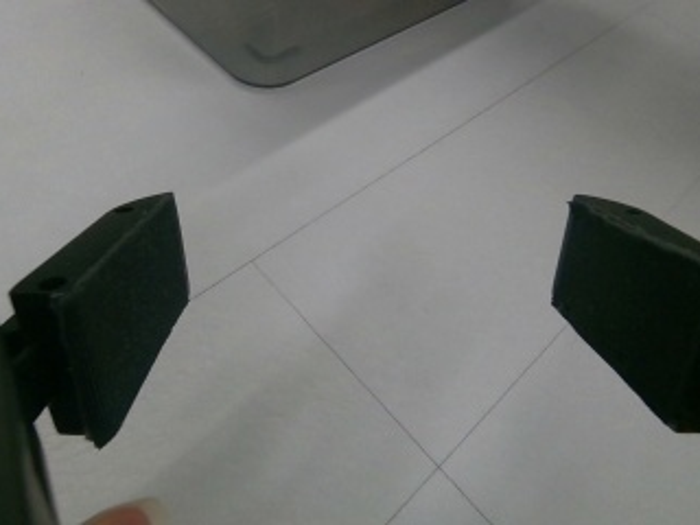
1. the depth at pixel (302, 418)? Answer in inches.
5.7 inches.
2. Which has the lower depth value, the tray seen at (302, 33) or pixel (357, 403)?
Pixel (357, 403).
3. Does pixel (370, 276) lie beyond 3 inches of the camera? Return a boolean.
True
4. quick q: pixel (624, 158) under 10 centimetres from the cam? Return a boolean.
False
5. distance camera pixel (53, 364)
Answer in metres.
0.069 metres.
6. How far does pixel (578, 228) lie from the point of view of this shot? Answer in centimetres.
9.2 centimetres.
